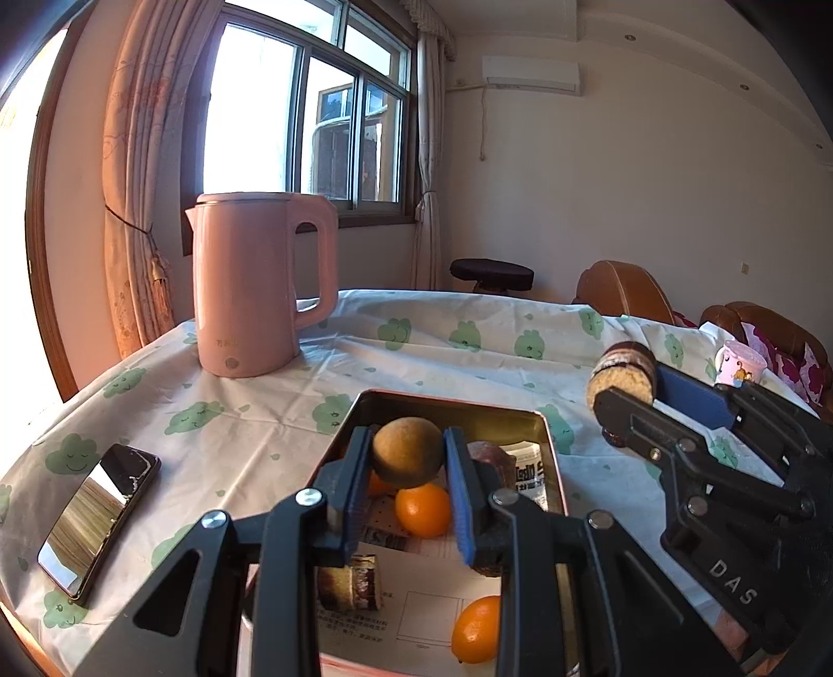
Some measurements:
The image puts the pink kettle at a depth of 33.0 centimetres.
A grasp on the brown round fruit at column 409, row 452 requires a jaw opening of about 2.5 centimetres.
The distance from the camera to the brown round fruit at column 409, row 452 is 10.3 centimetres.
